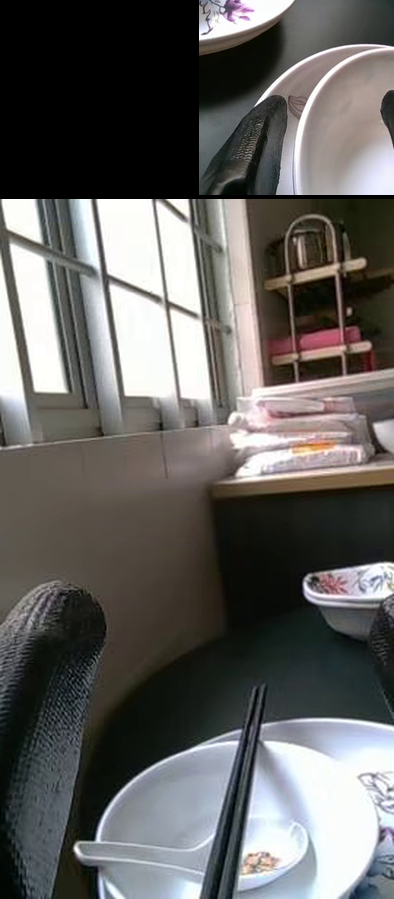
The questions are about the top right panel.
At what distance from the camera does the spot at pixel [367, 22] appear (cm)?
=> approx. 24.5 cm
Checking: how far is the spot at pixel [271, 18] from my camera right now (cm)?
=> approx. 14.6 cm
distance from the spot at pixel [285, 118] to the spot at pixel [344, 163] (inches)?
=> approx. 1.8 in
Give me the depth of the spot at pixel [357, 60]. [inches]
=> approx. 4.8 in
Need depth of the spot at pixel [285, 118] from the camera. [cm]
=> approx. 11.4 cm
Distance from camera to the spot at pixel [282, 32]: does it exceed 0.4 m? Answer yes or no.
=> no
